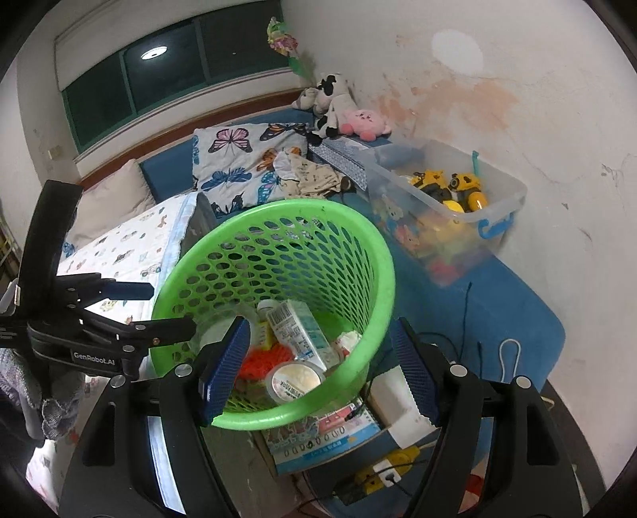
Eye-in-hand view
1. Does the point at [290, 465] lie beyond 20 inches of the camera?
nope
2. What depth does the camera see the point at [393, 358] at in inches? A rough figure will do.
18
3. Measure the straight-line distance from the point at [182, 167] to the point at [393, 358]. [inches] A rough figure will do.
50
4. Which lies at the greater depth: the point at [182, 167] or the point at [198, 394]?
point at [182, 167]
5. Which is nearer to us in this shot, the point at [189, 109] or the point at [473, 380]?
point at [473, 380]
